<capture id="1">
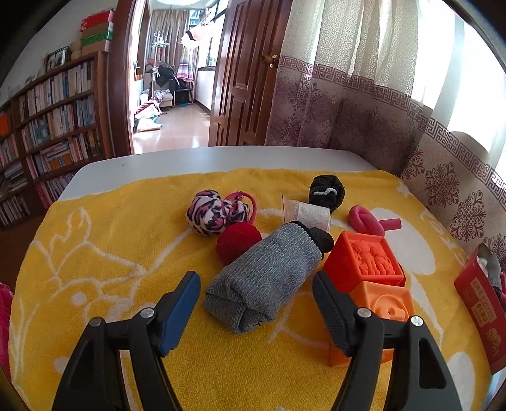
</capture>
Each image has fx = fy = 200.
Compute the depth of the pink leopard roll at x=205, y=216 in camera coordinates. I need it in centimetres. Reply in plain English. The z-distance from the camera to the pink leopard roll at x=205, y=216 is 17.0 cm.
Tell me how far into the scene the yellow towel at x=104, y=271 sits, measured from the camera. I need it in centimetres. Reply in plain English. Judging by eye, the yellow towel at x=104, y=271 is 14.3 cm from the camera.
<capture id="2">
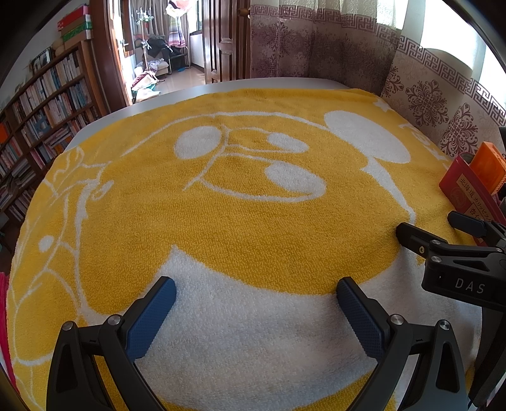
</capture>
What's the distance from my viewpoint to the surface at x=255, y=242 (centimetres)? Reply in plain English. From the viewpoint of this photo, the surface at x=255, y=242 is 12.9 cm away.
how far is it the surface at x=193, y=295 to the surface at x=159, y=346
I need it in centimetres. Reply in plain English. Between the surface at x=193, y=295 and the surface at x=159, y=346, the distance is 4.0 cm.
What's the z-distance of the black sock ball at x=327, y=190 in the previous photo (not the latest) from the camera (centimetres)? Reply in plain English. Measured from the camera, the black sock ball at x=327, y=190 in the previous photo (not the latest) is 23.0 cm away.
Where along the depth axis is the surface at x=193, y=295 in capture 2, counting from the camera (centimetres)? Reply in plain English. The surface at x=193, y=295 in capture 2 has a depth from the camera of 10.7 cm.
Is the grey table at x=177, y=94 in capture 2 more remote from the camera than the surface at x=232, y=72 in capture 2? no
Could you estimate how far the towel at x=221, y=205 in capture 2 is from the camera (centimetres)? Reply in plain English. The photo places the towel at x=221, y=205 in capture 2 at a depth of 14.8 cm.
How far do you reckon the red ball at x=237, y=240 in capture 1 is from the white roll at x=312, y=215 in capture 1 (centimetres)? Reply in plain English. The straight-line distance between the red ball at x=237, y=240 in capture 1 and the white roll at x=312, y=215 in capture 1 is 8.7 cm.
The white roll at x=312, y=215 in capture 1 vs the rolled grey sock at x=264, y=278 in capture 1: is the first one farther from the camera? yes
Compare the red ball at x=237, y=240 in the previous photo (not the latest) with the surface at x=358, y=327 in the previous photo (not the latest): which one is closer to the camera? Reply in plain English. Between the surface at x=358, y=327 in the previous photo (not the latest) and the red ball at x=237, y=240 in the previous photo (not the latest), the nearer to the camera turns out to be the surface at x=358, y=327 in the previous photo (not the latest).
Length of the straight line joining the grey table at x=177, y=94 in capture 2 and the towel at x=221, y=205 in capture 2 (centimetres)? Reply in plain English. The grey table at x=177, y=94 in capture 2 and the towel at x=221, y=205 in capture 2 are 37.2 cm apart.
